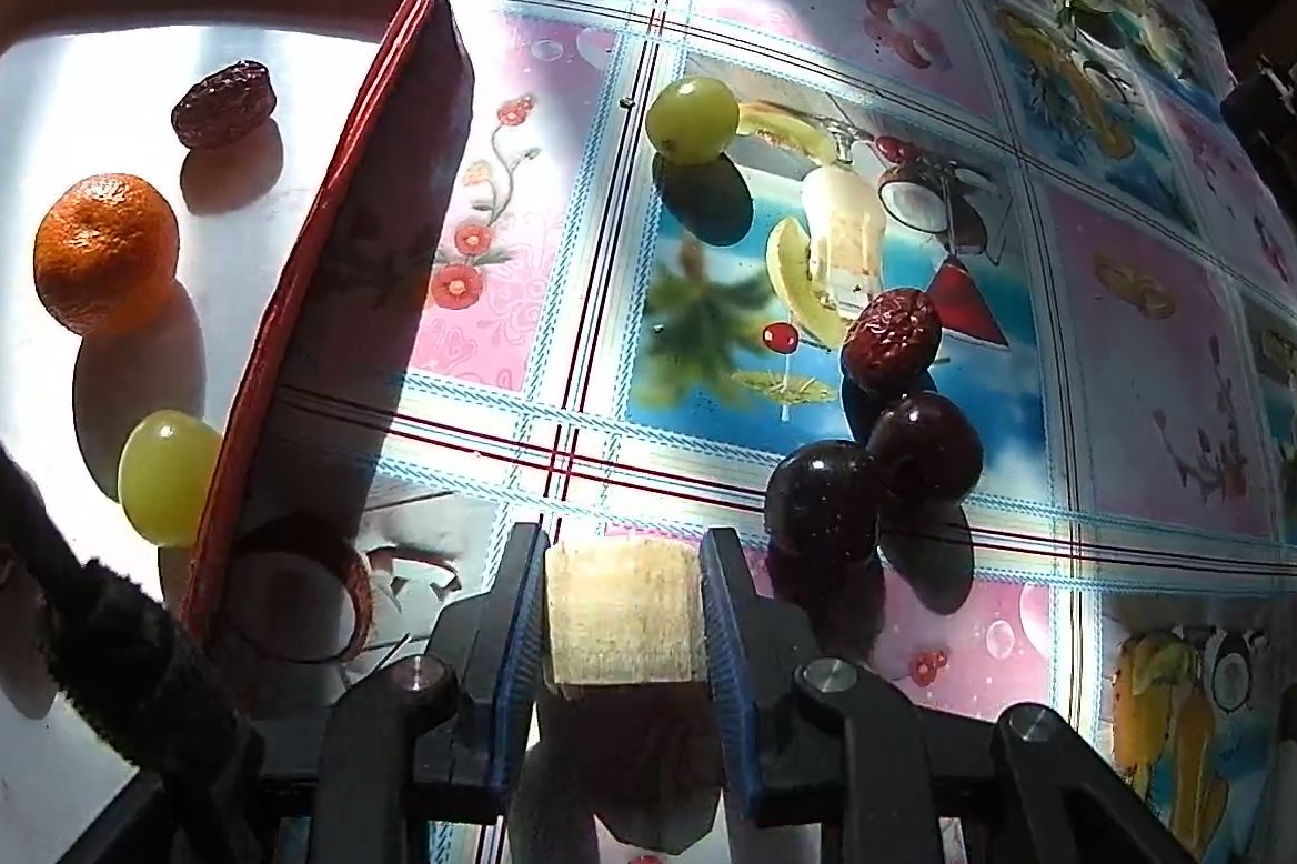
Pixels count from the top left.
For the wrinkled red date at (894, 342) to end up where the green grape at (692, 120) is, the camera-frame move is 4.5 centimetres left, 5.7 centimetres up and 1.8 centimetres forward.
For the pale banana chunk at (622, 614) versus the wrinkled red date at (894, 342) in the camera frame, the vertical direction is down.
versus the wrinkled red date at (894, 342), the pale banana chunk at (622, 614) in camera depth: closer
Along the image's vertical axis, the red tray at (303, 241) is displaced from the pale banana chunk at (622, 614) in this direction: up.
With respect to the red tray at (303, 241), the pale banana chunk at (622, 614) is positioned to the right in the frame.
